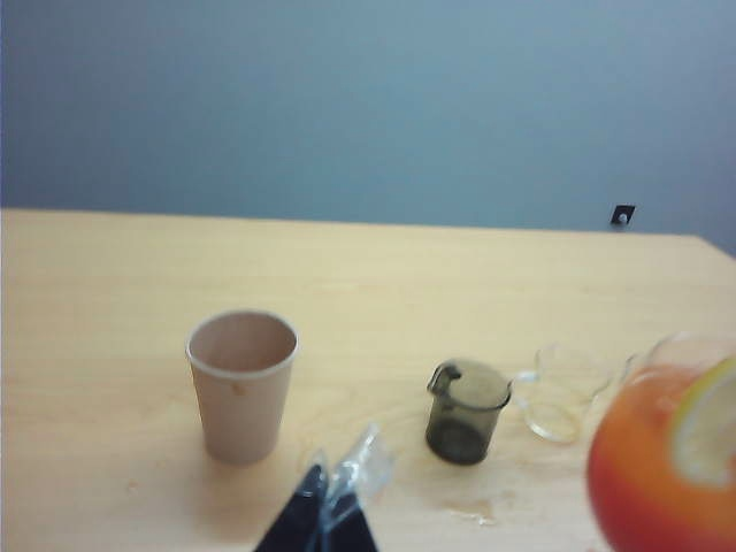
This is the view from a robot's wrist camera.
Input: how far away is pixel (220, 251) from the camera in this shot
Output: 65.9cm
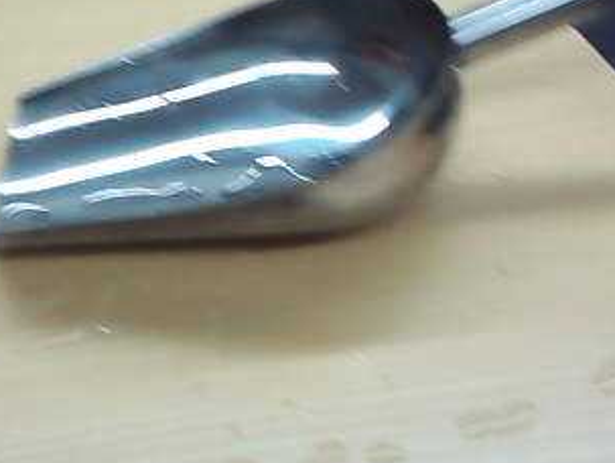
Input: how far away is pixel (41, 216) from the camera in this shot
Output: 30.3cm
